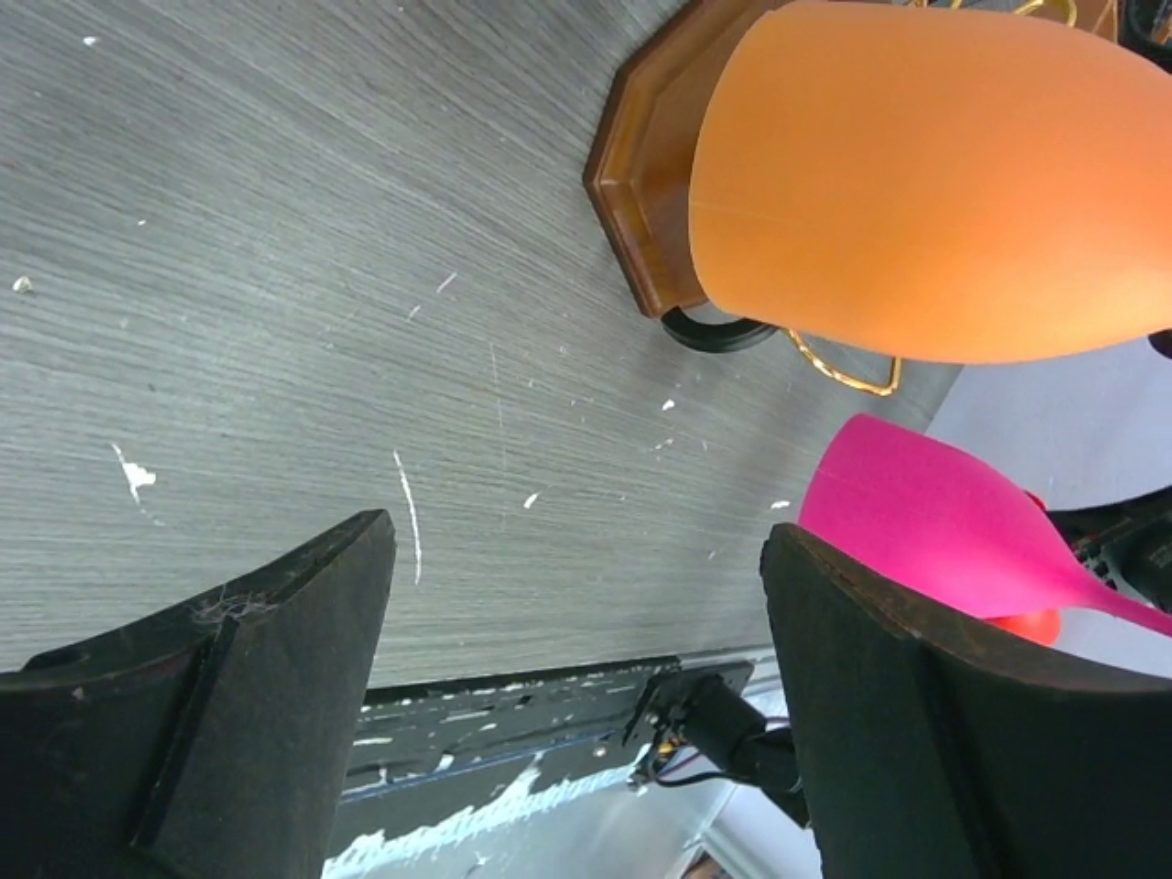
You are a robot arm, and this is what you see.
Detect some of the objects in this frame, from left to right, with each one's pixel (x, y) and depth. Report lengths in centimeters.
1. brown wooden octagonal stand: [638, 171]; 31.0 cm
2. black rubber ring: [738, 334]; 29.1 cm
3. orange plastic cup: [883, 178]; 14.3 cm

